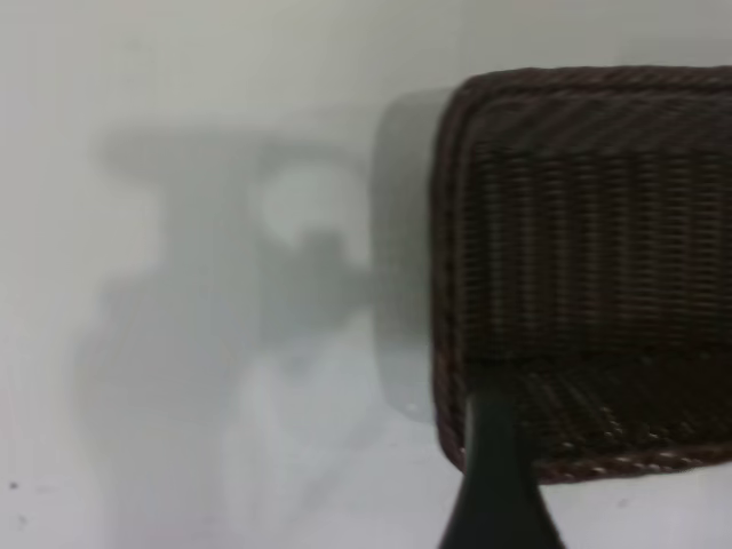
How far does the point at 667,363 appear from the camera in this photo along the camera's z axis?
438 mm

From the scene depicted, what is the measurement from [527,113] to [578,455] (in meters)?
0.171

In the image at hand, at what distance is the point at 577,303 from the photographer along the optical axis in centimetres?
43.9

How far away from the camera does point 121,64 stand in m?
0.394

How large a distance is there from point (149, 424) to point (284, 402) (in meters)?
0.079

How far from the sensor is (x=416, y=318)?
44.1cm

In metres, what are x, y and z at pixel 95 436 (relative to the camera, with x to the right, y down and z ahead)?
(-0.161, 0.089, 0.408)

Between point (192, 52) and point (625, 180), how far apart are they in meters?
0.269

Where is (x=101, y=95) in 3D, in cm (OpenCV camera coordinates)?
(-15.1, -10.4, 39.3)

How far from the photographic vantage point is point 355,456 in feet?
1.448

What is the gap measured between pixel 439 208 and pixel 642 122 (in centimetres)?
14.4

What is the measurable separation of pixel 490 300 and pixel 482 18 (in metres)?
0.172

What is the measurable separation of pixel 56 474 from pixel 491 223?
293 mm

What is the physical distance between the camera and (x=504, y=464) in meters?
0.099

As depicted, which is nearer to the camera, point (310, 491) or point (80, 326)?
point (80, 326)

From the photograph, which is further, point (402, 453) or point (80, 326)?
point (402, 453)

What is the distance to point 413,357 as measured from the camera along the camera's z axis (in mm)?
443

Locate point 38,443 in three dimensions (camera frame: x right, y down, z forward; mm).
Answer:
(-191, 91, 403)

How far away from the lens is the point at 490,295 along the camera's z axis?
43.0cm

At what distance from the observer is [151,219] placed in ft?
1.326
